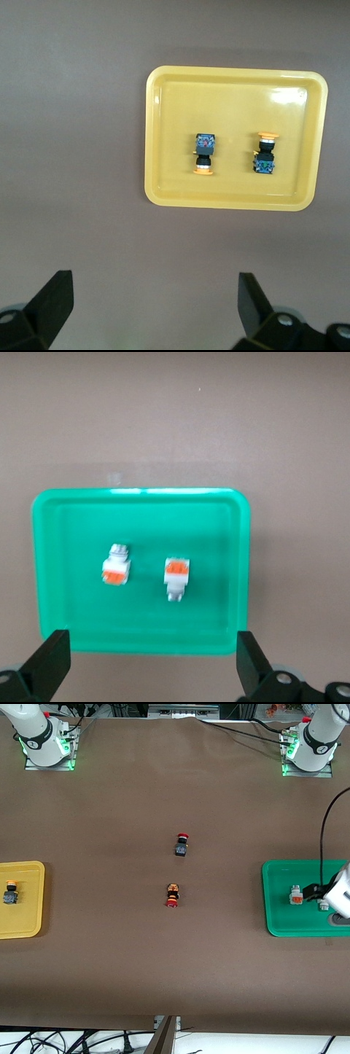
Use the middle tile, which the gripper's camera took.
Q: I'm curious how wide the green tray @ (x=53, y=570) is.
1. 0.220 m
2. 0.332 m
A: 2.
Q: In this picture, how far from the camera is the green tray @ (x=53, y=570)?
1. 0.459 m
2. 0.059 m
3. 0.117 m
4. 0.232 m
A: 1.
